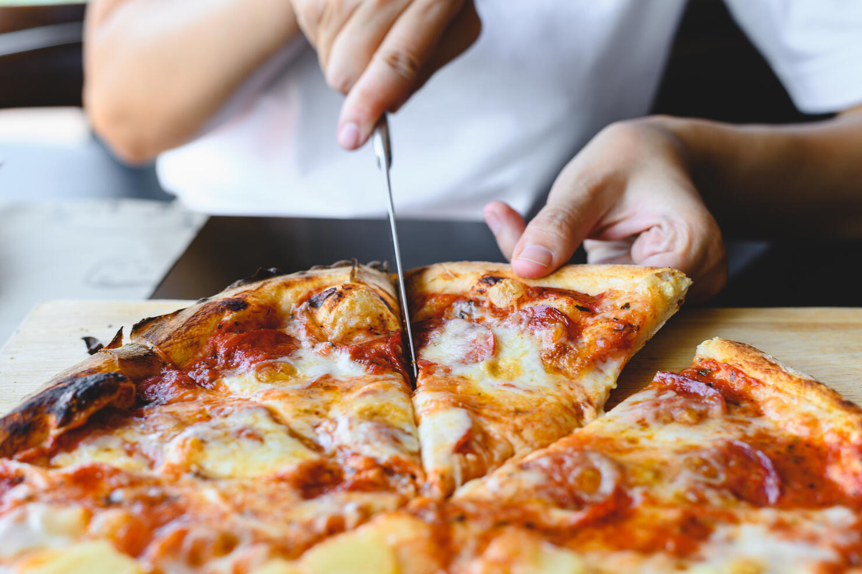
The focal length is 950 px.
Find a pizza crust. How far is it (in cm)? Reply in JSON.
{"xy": [556, 279], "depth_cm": 42.6}
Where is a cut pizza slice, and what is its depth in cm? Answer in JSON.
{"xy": [522, 355], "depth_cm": 38.4}
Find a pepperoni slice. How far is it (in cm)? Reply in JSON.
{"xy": [750, 474], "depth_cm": 32.1}
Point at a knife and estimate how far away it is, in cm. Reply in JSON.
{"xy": [384, 167], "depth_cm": 42.5}
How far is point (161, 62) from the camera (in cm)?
58.5
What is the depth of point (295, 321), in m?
0.404
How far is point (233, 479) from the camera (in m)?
0.316
